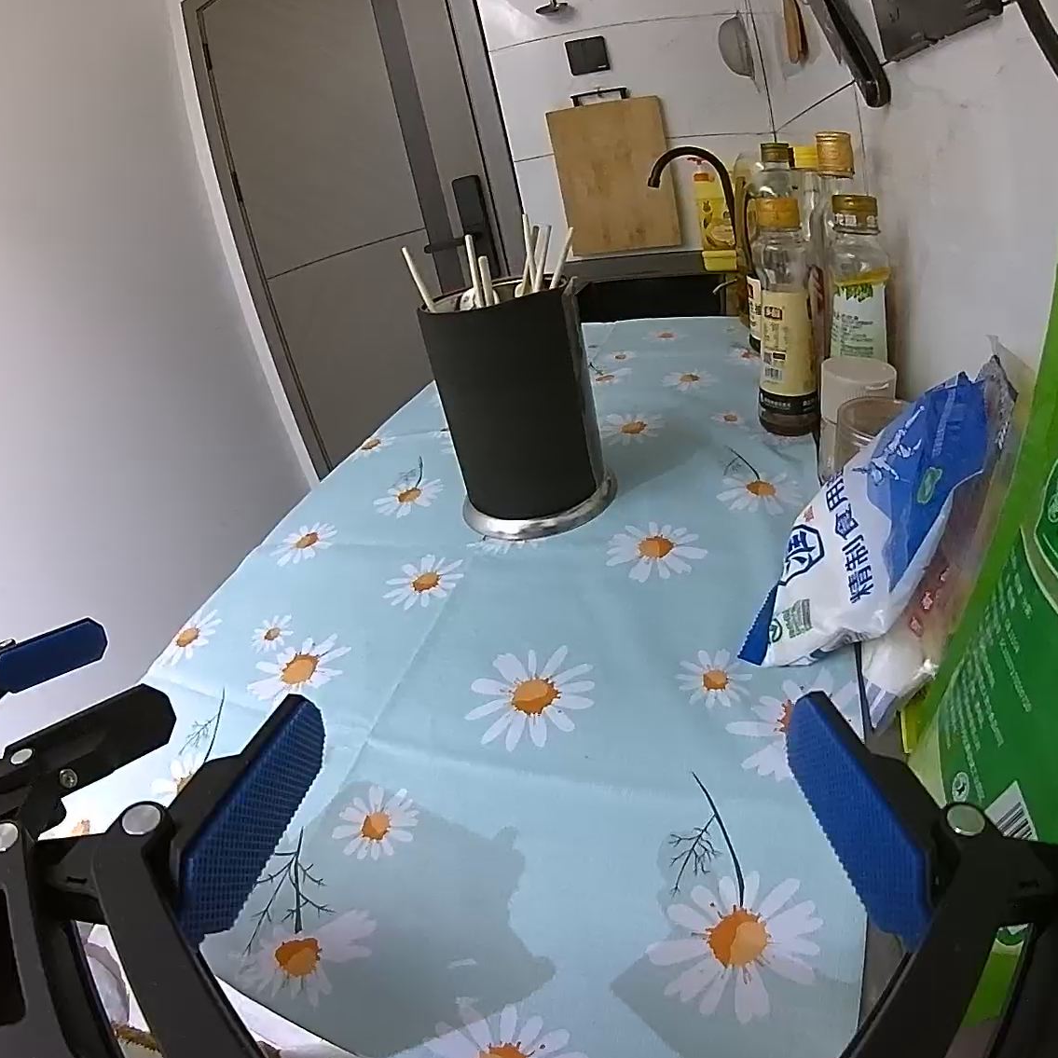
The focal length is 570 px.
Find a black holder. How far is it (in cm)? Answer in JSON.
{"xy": [509, 367], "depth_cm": 34.3}
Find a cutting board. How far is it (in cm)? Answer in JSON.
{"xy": [607, 144], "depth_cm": 104.0}
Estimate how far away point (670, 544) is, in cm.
36.7
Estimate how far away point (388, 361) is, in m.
1.579
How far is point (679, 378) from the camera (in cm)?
60.6
